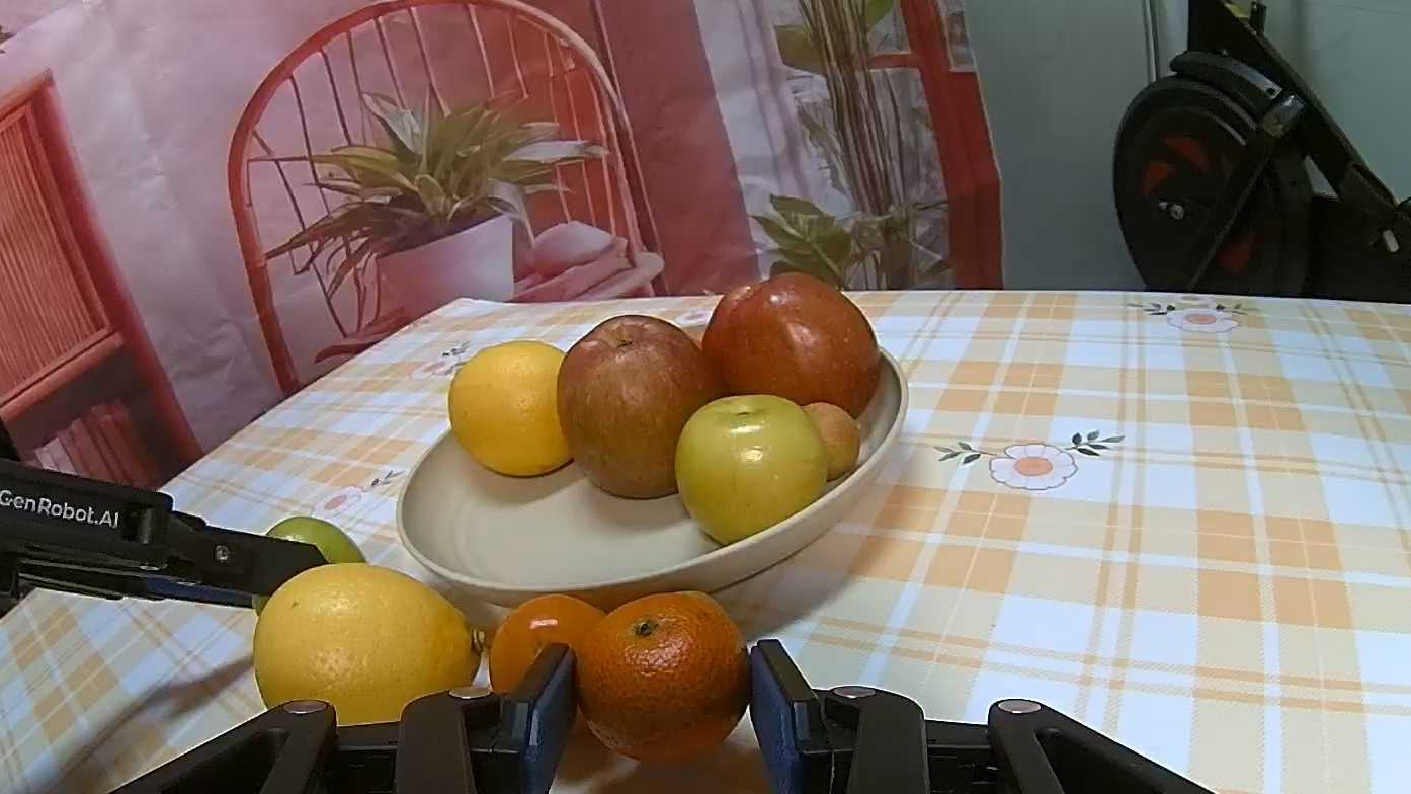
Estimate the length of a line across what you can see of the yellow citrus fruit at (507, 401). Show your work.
True size ≈ 5.6 cm
Opposite edges: (503, 343), (513, 475)
Apparent size = √((513 - 503)² + (475 - 343)²) = 132 px
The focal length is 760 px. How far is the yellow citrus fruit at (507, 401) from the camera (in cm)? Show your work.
Depth = focal length × true size / apparent size = 760 × 5.6 / 132 = 32.2 cm
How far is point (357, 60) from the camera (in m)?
0.60
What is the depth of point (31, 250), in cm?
52.2
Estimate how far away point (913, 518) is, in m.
0.23
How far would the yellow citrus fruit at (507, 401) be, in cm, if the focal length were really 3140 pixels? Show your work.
Depth = focal length × true size / apparent size = 3140 × 5.6 / 132 = 133.2 cm
